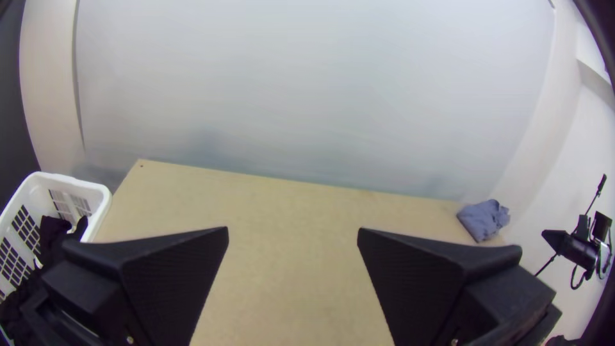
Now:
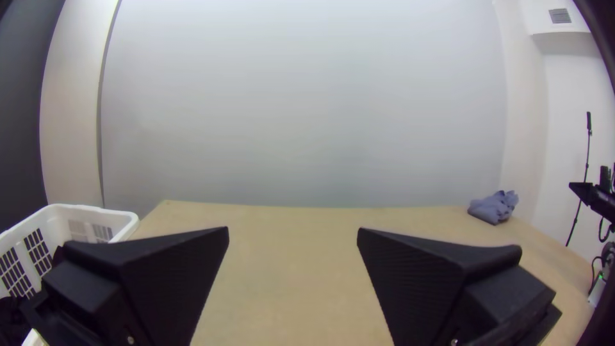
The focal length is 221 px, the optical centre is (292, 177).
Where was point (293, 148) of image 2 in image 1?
[290, 104]
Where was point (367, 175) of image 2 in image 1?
[368, 145]
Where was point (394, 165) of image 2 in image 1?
[400, 141]
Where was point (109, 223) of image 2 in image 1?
[85, 196]
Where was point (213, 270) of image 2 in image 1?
on the gripper
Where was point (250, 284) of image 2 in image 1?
[218, 298]
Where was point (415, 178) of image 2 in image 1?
[418, 158]
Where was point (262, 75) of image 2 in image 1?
[264, 14]
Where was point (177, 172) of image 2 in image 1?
[156, 119]
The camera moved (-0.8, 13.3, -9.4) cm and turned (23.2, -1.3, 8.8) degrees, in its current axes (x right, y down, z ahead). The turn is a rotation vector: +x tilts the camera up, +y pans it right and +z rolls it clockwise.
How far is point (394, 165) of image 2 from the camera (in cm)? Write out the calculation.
In image 1: (400, 141)
Lens distortion: too large to triangulate
Estimated depth ≈ 71.6 cm
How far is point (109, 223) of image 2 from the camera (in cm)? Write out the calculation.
In image 1: (85, 196)
Lens distortion: too large to triangulate
Estimated depth ≈ 38.4 cm
